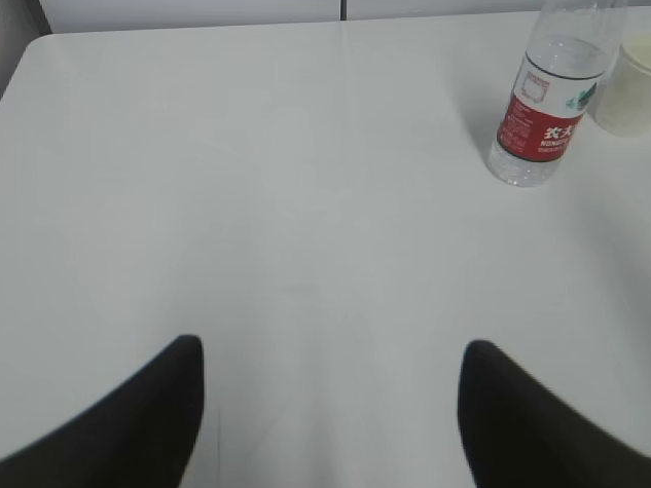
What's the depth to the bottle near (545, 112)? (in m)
The depth is 0.391 m.
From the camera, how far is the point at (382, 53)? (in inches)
It's about 23.6 in away.
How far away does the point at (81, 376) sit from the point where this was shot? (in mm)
Looks like 341 mm.
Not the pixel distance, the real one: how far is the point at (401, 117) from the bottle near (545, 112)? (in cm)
They're about 16.3 cm apart.
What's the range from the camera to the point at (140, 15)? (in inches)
Maybe 26.0 in.
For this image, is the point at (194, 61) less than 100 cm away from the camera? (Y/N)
Y
